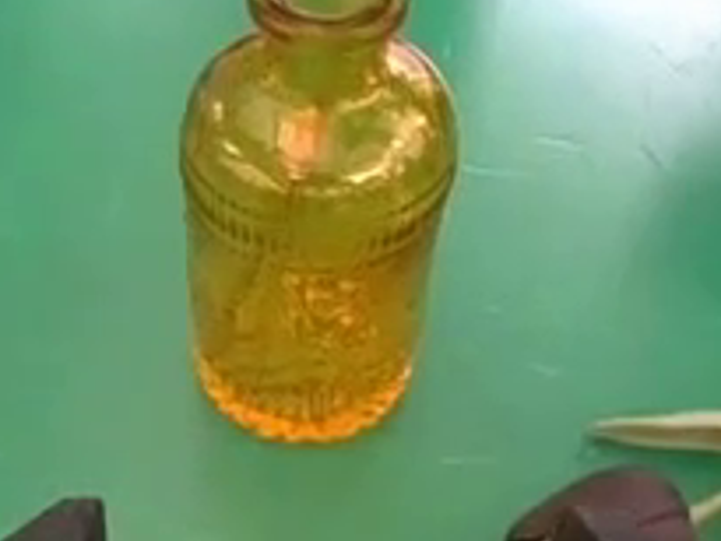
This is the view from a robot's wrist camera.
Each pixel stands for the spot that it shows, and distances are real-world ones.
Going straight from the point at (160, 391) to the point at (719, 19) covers 11 inches.
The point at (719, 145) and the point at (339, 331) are 8 inches apart.
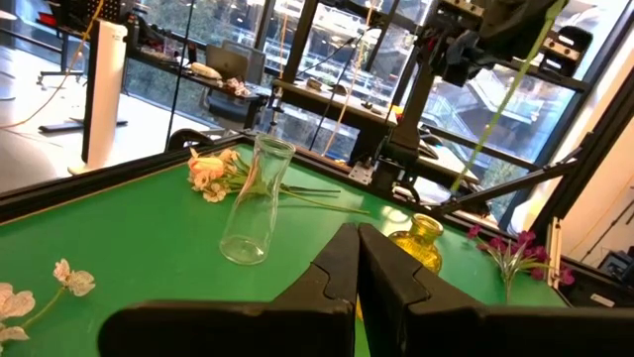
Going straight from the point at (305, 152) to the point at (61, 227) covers 23 inches.
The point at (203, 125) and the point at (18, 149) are 54 inches apart.
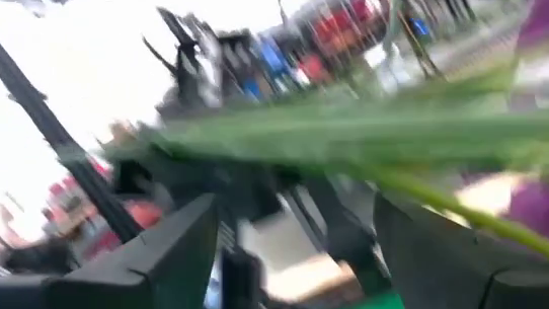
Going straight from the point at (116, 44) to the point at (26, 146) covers 51 inches.
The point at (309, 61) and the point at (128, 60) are 73 inches apart.
